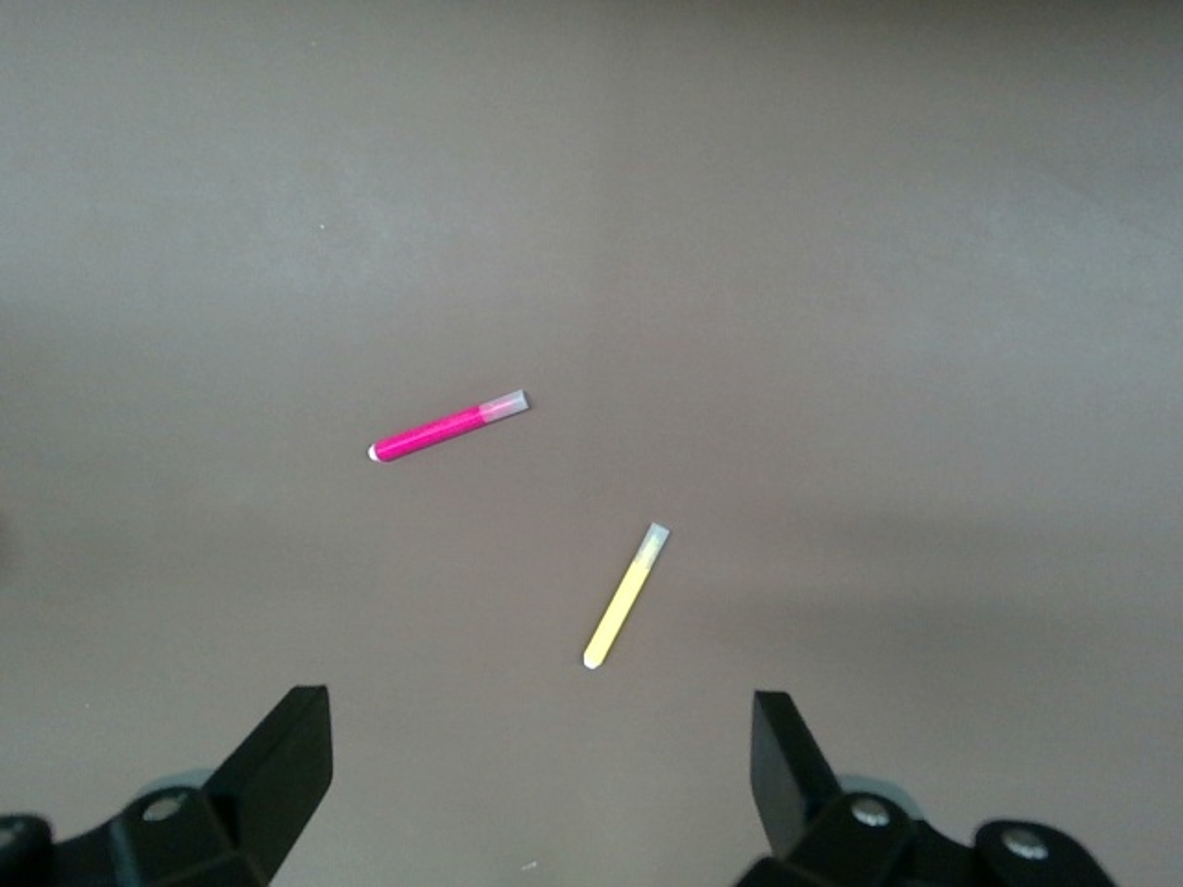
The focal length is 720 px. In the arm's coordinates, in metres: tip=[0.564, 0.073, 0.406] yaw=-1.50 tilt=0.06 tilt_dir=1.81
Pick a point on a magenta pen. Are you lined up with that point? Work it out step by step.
Magenta pen: pixel (451, 427)
Where the gripper would land: (608, 456)
Offset right in the picture ≈ -0.124 m
Offset up in the picture ≈ 0.024 m
Picture right, in the arm's axes = (cos(yaw), sin(yaw)) = (cos(-1.50), sin(-1.50)) = (0.071, -0.997)
Picture up, in the arm's axes = (-sin(yaw), cos(yaw)) = (0.997, 0.071)
Move = offset right × picture right + offset up × picture up = -0.124 × (0.071, -0.997) + 0.024 × (0.997, 0.071) = (0.015, 0.125) m
Target = tip + move = (0.564, 0.073) + (0.015, 0.125) = (0.579, 0.198) m
Length of the move = √(0.015² + 0.125²) = 0.126 m
Lined up (within 0.02 m)? 0.126 ≥ 0.02, so no
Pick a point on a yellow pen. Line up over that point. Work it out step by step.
Yellow pen: pixel (625, 597)
Where the gripper would land: (608, 456)
Offset right in the picture ≈ 0.013 m
Offset up in the picture ≈ -0.116 m
Picture right, in the arm's axes = (cos(yaw), sin(yaw)) = (cos(-1.50), sin(-1.50)) = (0.071, -0.997)
Picture up, in the arm's axes = (-sin(yaw), cos(yaw)) = (0.997, 0.071)
Move = offset right × picture right + offset up × picture up = 0.013 × (0.071, -0.997) + (-0.116) × (0.997, 0.071) = (-0.115, -0.021) m
Target = tip + move = (0.564, 0.073) + (-0.115, -0.021) = (0.449, 0.052) m
Length of the move = √((-0.115)² + (-0.021)²) = 0.117 m
Already lined up (within 0.02 m)? 0.117 ≥ 0.02, so no
